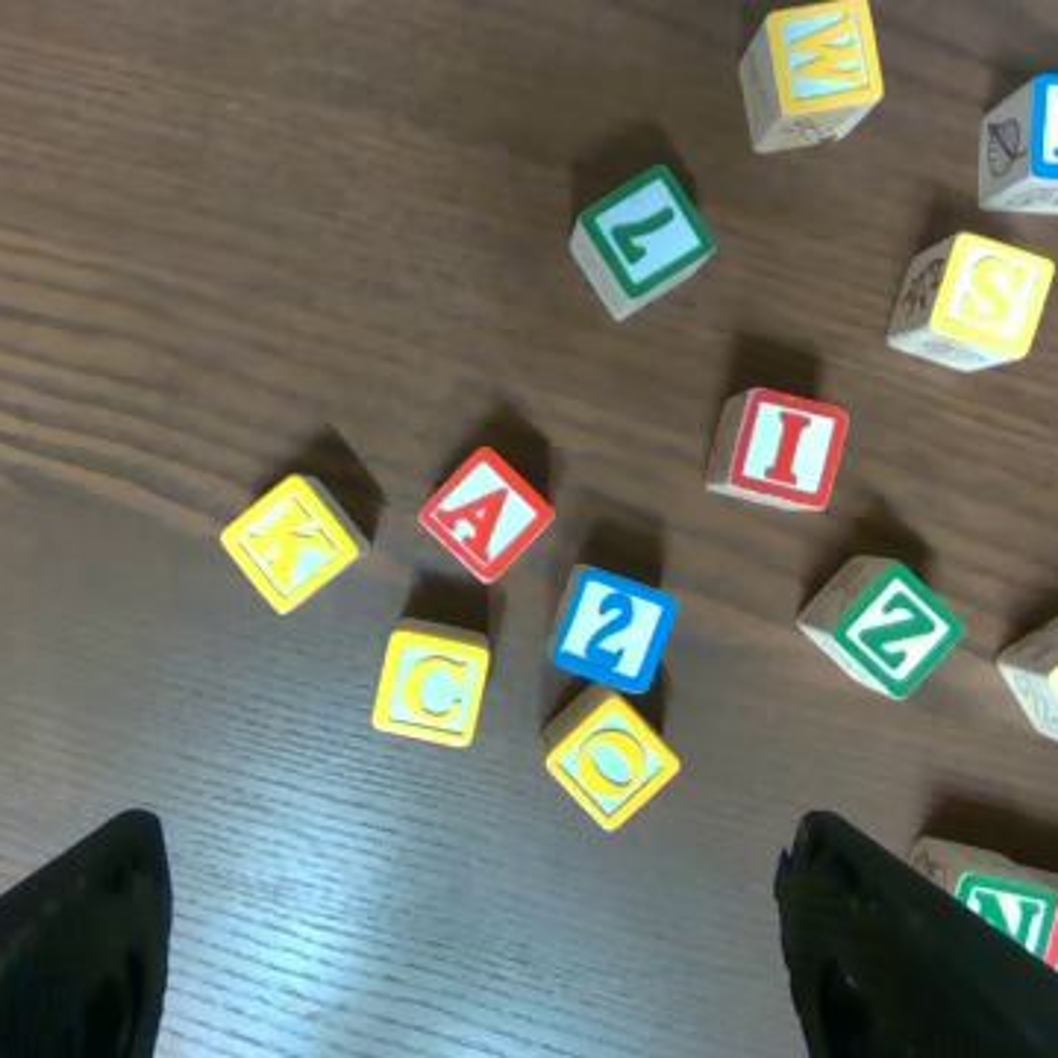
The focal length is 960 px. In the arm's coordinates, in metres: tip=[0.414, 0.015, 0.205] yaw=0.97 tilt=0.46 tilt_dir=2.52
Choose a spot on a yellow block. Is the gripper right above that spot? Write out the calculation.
Yellow block: pixel (433, 686)
Where the gripper would land: (457, 651)
Offset right in the image ≈ -0.006 m
Offset up in the image ≈ -0.010 m
Image right, in the arm's axes = (cos(yaw), sin(yaw)) = (cos(0.97), sin(0.97)) = (0.565, 0.825)
Image up, in the arm's axes = (-sin(yaw), cos(yaw)) = (-0.825, 0.565)
Move = offset right × image right + offset up × image up = -0.006 × (0.565, 0.825) + (-0.010) × (-0.825, 0.565) = (0.005, -0.011) m
Goal = tip + move = (0.414, 0.015) + (0.005, -0.011) = (0.419, 0.004) m
Distance to move = √(0.005² + (-0.011)²) = 0.012 m
Lined up (within 0.02 m)? 0.012 < 0.02, so yes
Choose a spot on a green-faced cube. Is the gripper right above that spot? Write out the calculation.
Green-faced cube: pixel (642, 245)
Where the gripper would land: (457, 651)
Offset right in the image ≈ 0.052 m
Offset up in the image ≈ 0.117 m
Image right, in the arm's axes = (cos(yaw), sin(yaw)) = (cos(0.97), sin(0.97)) = (0.565, 0.825)
Image up, in the arm's axes = (-sin(yaw), cos(yaw)) = (-0.825, 0.565)
Move = offset right × image right + offset up × image up = 0.052 × (0.565, 0.825) + 0.117 × (-0.825, 0.565) = (-0.067, 0.109) m
Goal = tip + move = (0.414, 0.015) + (-0.067, 0.109) = (0.347, 0.124) m
Distance to move = √((-0.067)² + 0.109²) = 0.128 m
Lined up (within 0.02 m)? 0.128 ≥ 0.02, so no
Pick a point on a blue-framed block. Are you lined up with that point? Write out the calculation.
Blue-framed block: pixel (595, 662)
Where the gripper would land: (457, 651)
Offset right in the image ≈ 0.041 m
Offset up in the image ≈ -0.003 m
Image right, in the arm's axes = (cos(yaw), sin(yaw)) = (cos(0.97), sin(0.97)) = (0.565, 0.825)
Image up, in the arm's axes = (-sin(yaw), cos(yaw)) = (-0.825, 0.565)
Move = offset right × image right + offset up × image up = 0.041 × (0.565, 0.825) + (-0.003) × (-0.825, 0.565) = (0.026, 0.032) m
Goal = tip + move = (0.414, 0.015) + (0.026, 0.032) = (0.440, 0.047) m
Distance to move = √(0.026² + 0.032²) = 0.041 m
Lined up (within 0.02 m)? 0.041 ≥ 0.02, so no
